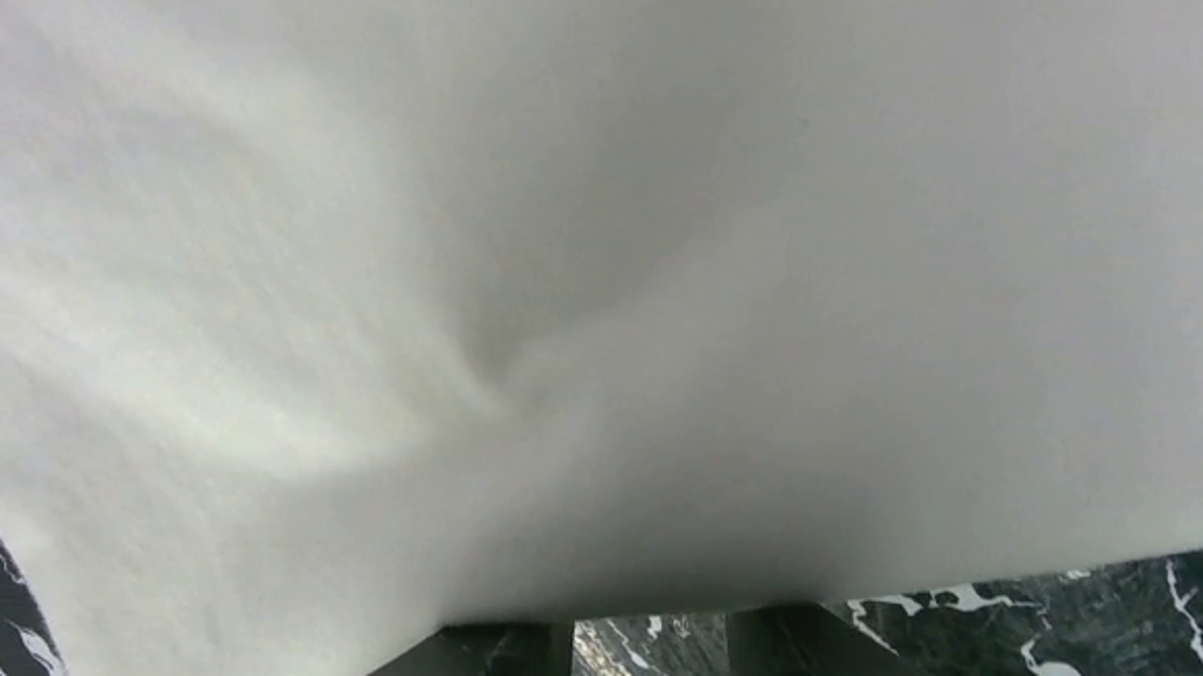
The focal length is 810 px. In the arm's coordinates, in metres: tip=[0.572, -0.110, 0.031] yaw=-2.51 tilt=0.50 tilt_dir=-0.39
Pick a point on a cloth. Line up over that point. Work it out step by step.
Cloth: at (445, 282)
Spot straight below the gripper: (647, 552)
Error right in the image ~ -0.029 m
Error up in the image ~ 0.051 m
Image right, in the arm's axes = (cos(yaw), sin(yaw)) = (cos(-2.51), sin(-2.51)) = (-0.807, -0.590)
Image up, in the arm's axes = (-sin(yaw), cos(yaw)) = (0.590, -0.807)
Move = error right * image right + error up * image up = -0.029 * (-0.807, -0.590) + 0.051 * (0.590, -0.807) = (0.053, -0.024) m
Goal = tip + move = (0.572, -0.110) + (0.053, -0.024) = (0.625, -0.134) m
Length of the move = sqrt(0.053**2 + (-0.024)**2) = 0.058 m
Lined up before the move (within 0.02 m)? 0.058 >= 0.02, so no
